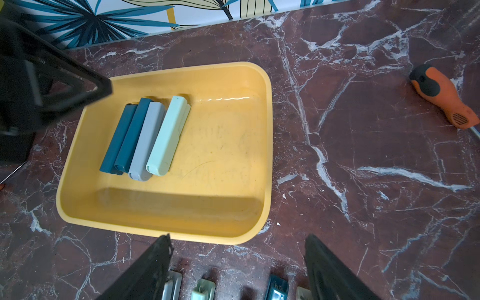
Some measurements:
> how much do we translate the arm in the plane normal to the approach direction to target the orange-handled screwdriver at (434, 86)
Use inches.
11.2 right / 2.1 up
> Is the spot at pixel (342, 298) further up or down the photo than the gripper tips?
down
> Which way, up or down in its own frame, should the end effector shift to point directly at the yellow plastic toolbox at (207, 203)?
down
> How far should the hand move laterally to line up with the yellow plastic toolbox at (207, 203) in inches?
2.0 left
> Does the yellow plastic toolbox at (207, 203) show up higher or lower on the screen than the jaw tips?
higher
